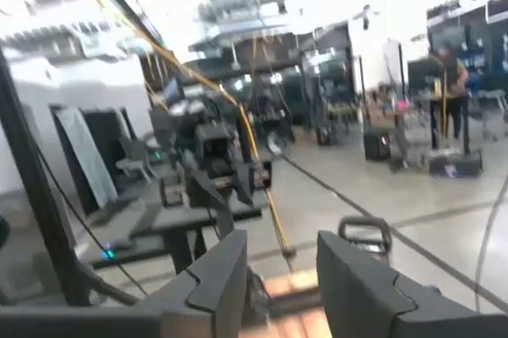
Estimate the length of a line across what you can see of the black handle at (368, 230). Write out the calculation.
Real size ≈ 11.2 cm
Opposite edges: (340, 220), (391, 239)
Size in the image = √((391 − 340)² + (239 − 220)²) = 54 px
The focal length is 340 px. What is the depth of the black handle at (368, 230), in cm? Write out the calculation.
Depth = focal length × real size / size in the image = 340 × 11.2 / 54 = 70.5 cm
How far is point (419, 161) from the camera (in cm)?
496.3
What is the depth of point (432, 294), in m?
0.066
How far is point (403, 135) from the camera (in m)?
5.163
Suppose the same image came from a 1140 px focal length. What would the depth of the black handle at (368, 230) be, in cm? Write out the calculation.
Depth = focal length × real size / size in the image = 1140 × 11.2 / 54 = 236.4 cm
